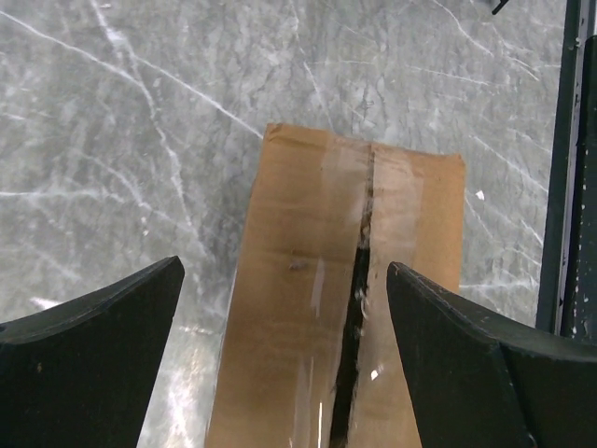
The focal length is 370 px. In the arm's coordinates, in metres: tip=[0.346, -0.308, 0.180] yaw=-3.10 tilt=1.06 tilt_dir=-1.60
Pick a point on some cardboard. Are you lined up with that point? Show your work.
Cardboard: pixel (312, 191)
Where the gripper would land if it went straight down: (279, 272)
Offset right in the image ≈ 0.016 m
Offset up in the image ≈ 0.039 m
Image right, in the arm's axes = (cos(yaw), sin(yaw)) = (cos(-3.10), sin(-3.10)) = (-0.999, -0.042)
Image up, in the arm's axes = (-sin(yaw), cos(yaw)) = (0.042, -0.999)
Move = offset right * image right + offset up * image up = 0.016 * (-0.999, -0.042) + 0.039 * (0.042, -0.999) = (-0.014, -0.040) m
Target = tip + move = (0.346, -0.308) + (-0.014, -0.040) = (0.332, -0.348) m
Distance to move = sqrt((-0.014)^2 + (-0.040)^2) = 0.042 m
Lined up (within 0.02 m)? 0.042 >= 0.02, so no
